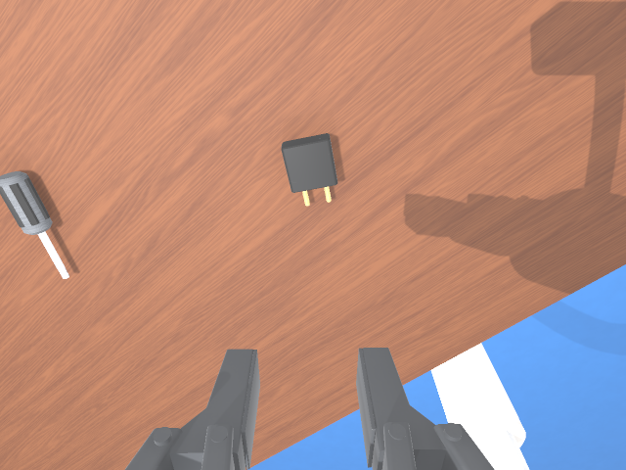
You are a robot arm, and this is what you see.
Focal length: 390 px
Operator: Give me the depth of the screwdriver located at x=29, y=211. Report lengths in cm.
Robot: 33.2
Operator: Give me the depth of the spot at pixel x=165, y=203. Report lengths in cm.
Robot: 35.3
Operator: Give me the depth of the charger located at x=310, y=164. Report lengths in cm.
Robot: 31.6
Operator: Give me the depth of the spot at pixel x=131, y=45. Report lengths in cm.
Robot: 28.7
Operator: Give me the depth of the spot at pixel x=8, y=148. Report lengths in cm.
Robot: 32.6
